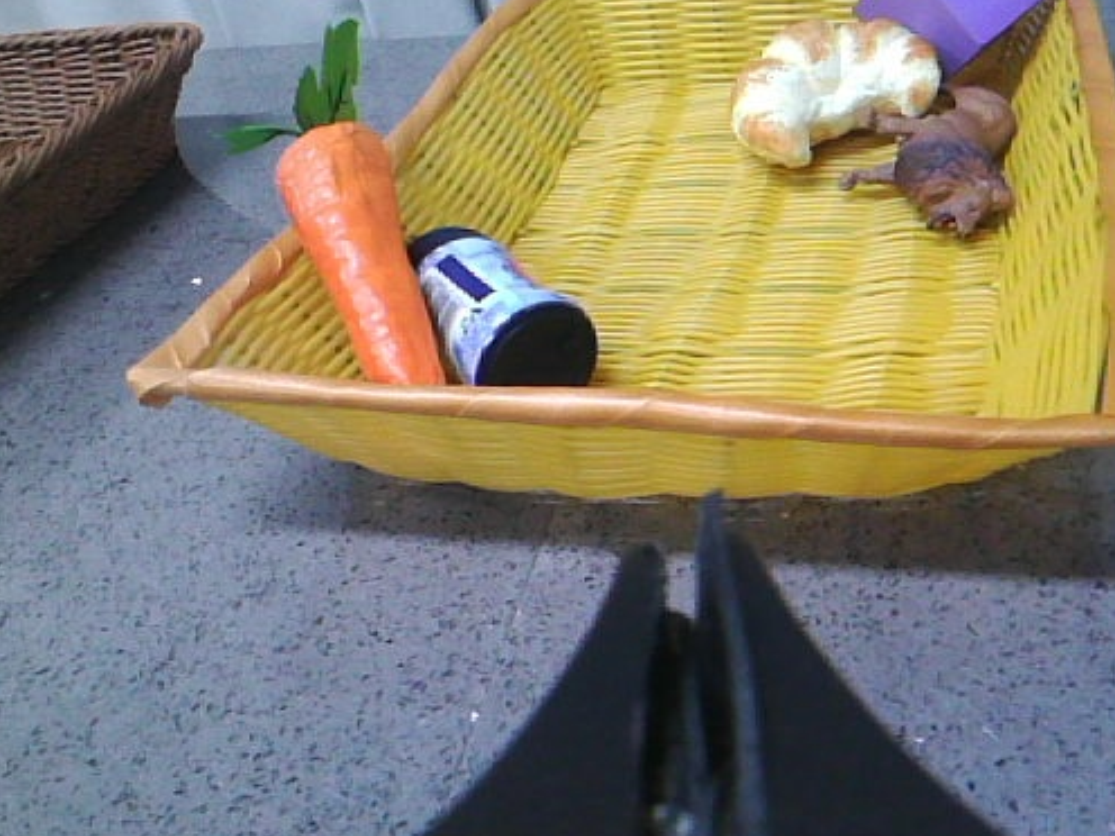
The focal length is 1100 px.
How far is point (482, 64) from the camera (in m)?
0.536
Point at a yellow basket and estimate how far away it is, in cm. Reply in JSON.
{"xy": [635, 419], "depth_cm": 29.3}
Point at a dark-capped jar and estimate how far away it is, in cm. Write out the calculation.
Location: (500, 315)
Edges: (428, 306), (583, 306)
Span in pixels = 583 - 428 = 155 px
True span ≈ 5.5 cm
Depth = focal length · true span / span in pixels = 1100 · 5.5 / 155 = 39.0 cm
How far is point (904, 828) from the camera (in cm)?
6.6
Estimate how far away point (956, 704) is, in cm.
28.3
